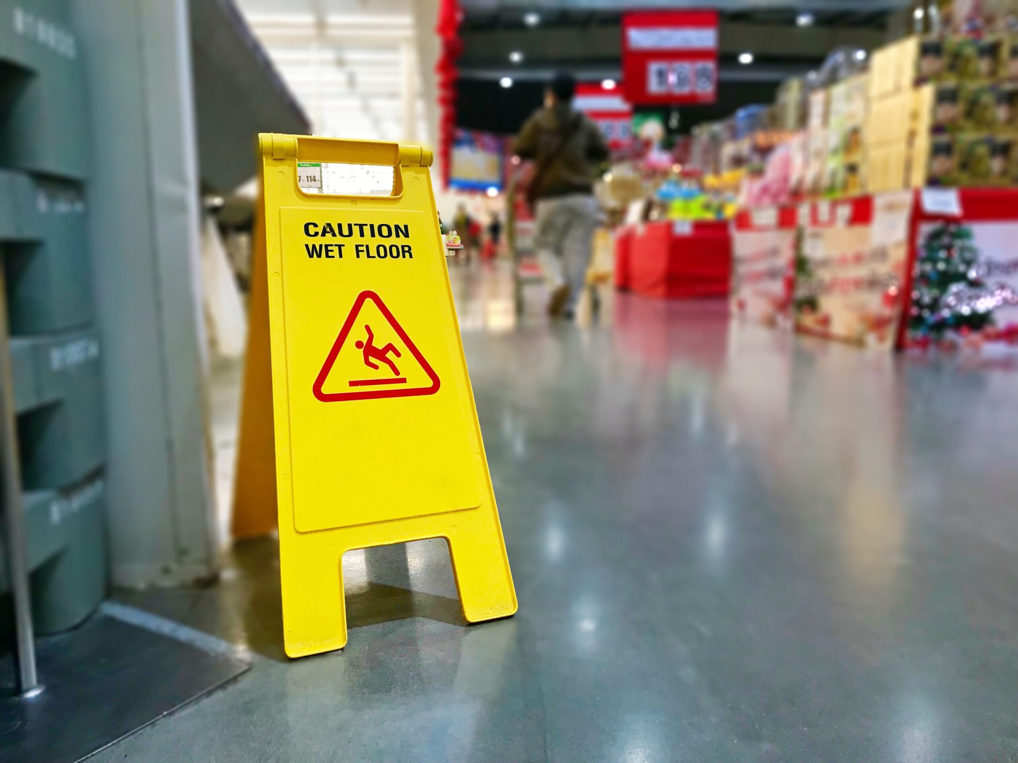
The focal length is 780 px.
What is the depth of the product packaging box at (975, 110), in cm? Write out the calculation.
Endpoints: (978, 84), (978, 131)
Actual size ≈ 23.7 cm
Size in pixels = 131 − 84 = 47 px
Distance from the camera = focal length × actual size ÷ size in pixels = 780 × 23.7 ÷ 47 = 393.3 cm
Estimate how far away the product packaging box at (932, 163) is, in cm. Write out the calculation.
Endpoints: (922, 133), (922, 186)
Actual size ≈ 26.6 cm
Size in pixels = 186 − 133 = 53 px
Distance from the camera = focal length × actual size ÷ size in pixels = 780 × 26.6 ÷ 53 = 391.5 cm
